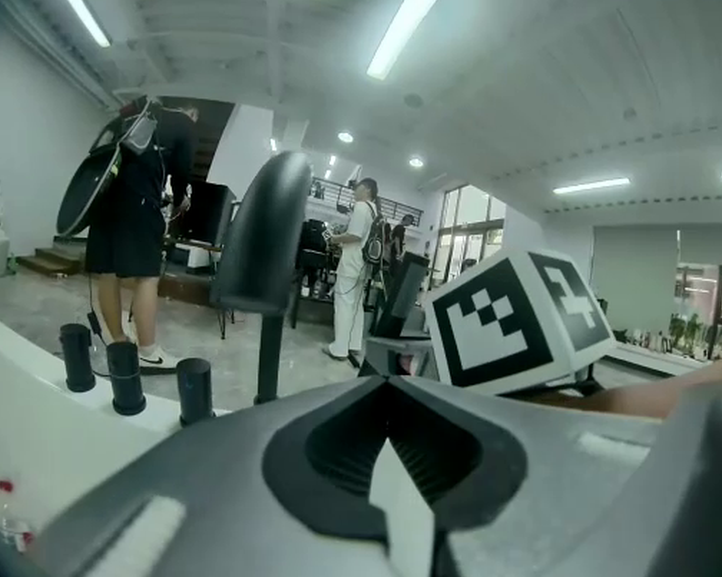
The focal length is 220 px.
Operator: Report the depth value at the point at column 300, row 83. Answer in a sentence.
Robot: The depth at the point at column 300, row 83 is 1.99 m.
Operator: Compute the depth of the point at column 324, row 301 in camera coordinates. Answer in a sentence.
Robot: The distance from the camera to the point at column 324, row 301 is 2.47 m.
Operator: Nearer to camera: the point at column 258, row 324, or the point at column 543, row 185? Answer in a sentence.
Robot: The nearer to the camera, of the point at column 258, row 324 and the point at column 543, row 185, is the point at column 258, row 324.
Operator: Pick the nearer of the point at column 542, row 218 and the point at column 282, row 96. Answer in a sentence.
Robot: Between the point at column 542, row 218 and the point at column 282, row 96, the one that comes first in depth is the point at column 282, row 96.
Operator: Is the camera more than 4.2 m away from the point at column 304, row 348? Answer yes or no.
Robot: No.
